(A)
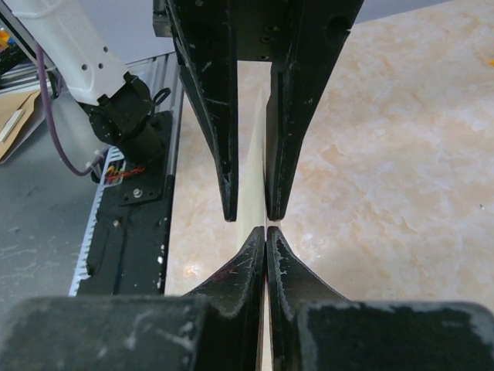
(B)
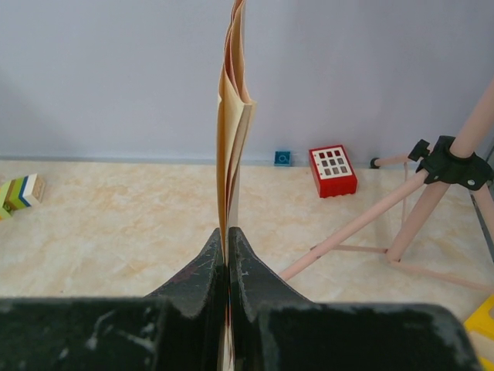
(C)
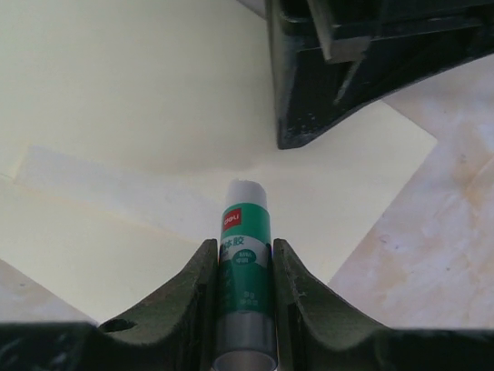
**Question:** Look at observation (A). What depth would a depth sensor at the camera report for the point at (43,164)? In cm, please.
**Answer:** That's 63.4 centimetres.

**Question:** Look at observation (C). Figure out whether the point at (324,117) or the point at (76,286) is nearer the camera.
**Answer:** Should be the point at (324,117).

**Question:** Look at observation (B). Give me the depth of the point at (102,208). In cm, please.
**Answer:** 65.4 centimetres, roughly.

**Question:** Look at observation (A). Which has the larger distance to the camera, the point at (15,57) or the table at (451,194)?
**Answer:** The more distant is the point at (15,57).

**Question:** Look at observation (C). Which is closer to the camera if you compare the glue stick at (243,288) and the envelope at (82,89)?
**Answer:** Going with the glue stick.

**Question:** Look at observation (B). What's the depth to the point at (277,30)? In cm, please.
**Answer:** 51.5 centimetres, roughly.

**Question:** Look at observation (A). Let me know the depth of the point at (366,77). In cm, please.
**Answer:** The point at (366,77) sits about 55.3 centimetres away.

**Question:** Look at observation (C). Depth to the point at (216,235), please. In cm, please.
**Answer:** Around 20.8 centimetres.

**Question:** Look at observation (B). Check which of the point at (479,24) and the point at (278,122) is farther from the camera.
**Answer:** That would be the point at (278,122).

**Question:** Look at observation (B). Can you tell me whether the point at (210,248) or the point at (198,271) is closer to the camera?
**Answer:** I'd say the point at (198,271).

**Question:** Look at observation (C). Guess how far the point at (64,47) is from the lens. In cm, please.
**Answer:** It's 15.2 centimetres away.

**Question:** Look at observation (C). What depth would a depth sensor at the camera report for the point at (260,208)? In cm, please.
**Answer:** Roughly 15.3 centimetres from the viewpoint.

